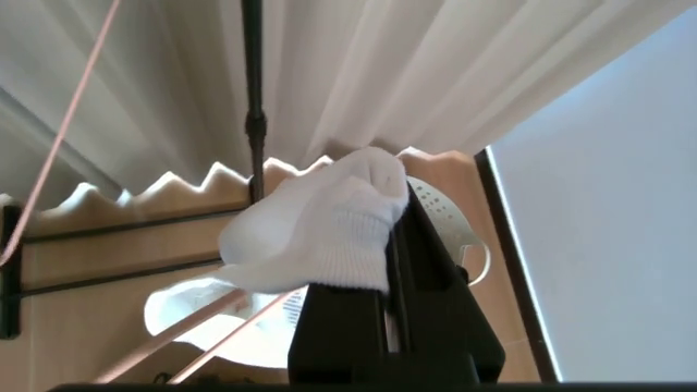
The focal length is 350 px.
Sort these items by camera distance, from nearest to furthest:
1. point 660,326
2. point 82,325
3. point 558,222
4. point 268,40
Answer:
point 268,40
point 660,326
point 82,325
point 558,222

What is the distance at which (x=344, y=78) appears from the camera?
32.81 inches

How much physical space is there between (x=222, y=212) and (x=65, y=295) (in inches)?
21.22

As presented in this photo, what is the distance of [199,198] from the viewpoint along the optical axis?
1.291m

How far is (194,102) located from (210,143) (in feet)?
0.794

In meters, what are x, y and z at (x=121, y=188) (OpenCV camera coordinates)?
(-0.757, -0.030, 1.164)

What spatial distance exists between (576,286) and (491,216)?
0.444 meters

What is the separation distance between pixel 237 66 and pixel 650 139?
3.398ft

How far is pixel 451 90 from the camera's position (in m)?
1.005

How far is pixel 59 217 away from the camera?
1.163 m

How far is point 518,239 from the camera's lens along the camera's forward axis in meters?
1.419

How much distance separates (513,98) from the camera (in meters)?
1.149

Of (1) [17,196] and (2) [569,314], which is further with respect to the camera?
(2) [569,314]

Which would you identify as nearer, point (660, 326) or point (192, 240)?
point (660, 326)

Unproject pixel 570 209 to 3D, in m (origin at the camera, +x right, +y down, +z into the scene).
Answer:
(0.742, 0.039, 1.179)

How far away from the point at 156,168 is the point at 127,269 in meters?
0.350

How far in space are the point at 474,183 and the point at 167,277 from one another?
1283 millimetres

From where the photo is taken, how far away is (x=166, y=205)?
1.257m

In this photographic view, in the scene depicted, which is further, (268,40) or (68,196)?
(68,196)

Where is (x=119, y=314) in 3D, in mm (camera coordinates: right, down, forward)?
(-738, 374, 1123)

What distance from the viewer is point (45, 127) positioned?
0.743 m

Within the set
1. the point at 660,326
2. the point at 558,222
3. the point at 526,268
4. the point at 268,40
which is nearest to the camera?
the point at 268,40

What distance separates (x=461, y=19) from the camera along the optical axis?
701mm
